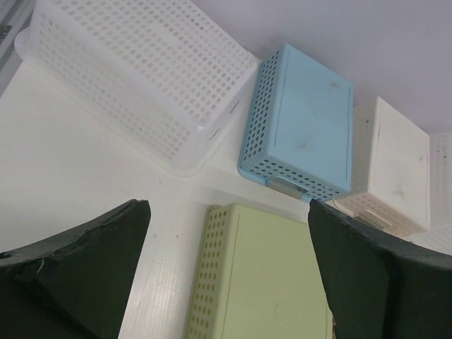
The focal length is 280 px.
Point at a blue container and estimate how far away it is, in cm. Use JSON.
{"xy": [295, 152], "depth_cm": 47.5}
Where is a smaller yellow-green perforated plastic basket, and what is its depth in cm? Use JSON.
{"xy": [258, 287], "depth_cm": 37.3}
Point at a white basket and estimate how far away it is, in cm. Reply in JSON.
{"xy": [151, 66], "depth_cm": 38.4}
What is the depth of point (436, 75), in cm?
63.1
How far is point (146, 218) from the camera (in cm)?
15.2
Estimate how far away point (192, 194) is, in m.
0.461
